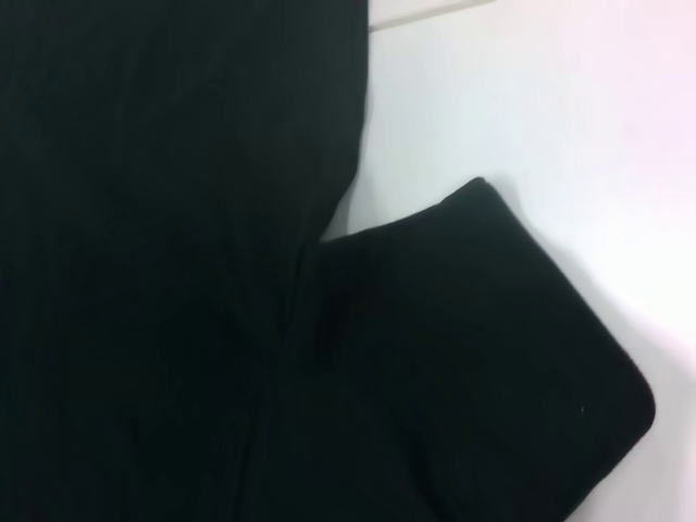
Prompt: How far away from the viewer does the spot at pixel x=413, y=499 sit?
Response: about 243 millimetres

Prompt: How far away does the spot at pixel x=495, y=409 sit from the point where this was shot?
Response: about 245 millimetres

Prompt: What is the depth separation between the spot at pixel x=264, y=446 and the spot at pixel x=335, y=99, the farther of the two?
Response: about 42 millimetres

